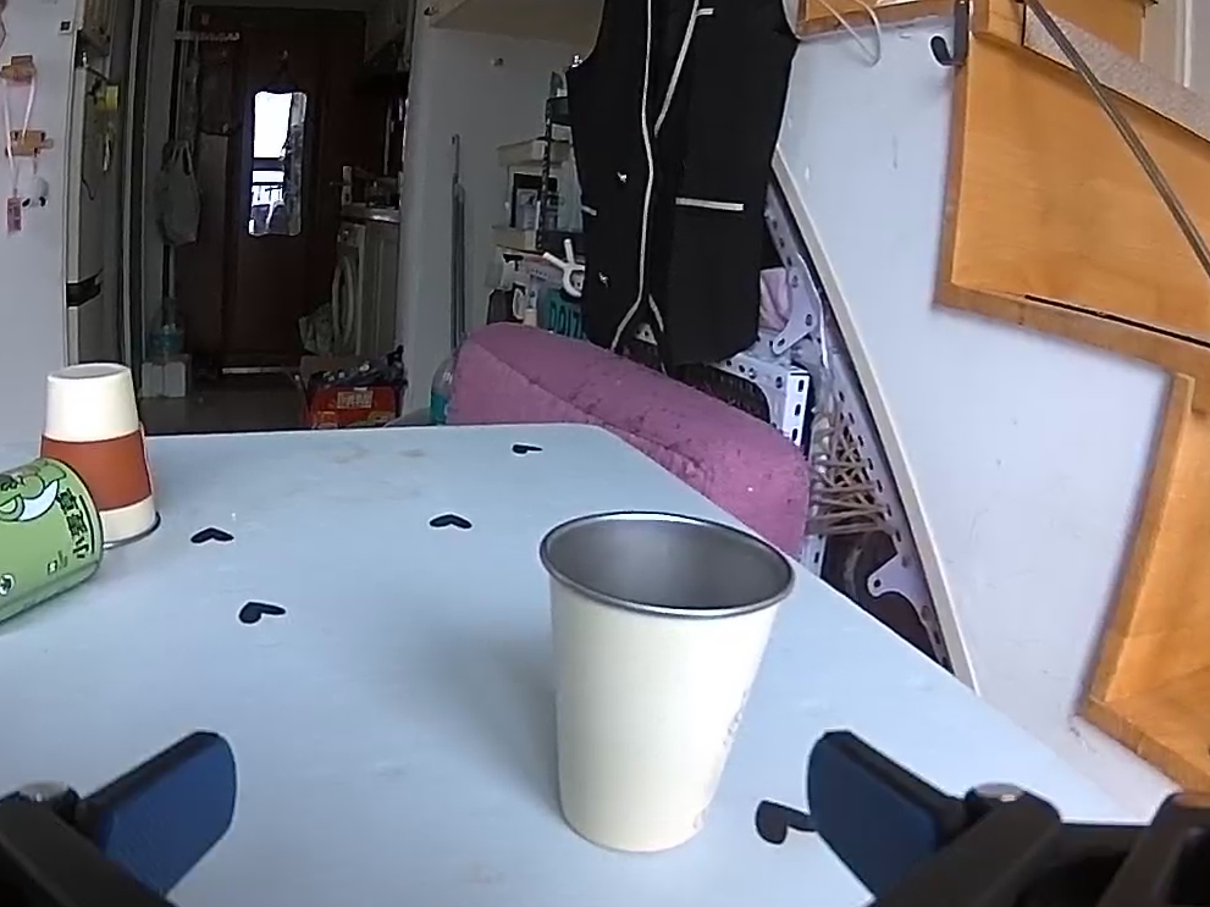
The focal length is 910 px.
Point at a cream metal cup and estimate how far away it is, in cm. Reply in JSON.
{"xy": [659, 679], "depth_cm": 27.0}
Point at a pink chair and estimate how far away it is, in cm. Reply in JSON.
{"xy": [633, 414], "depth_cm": 89.8}
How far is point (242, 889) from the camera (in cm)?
26.9
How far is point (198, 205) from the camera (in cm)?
389.2
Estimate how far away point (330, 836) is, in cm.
30.1
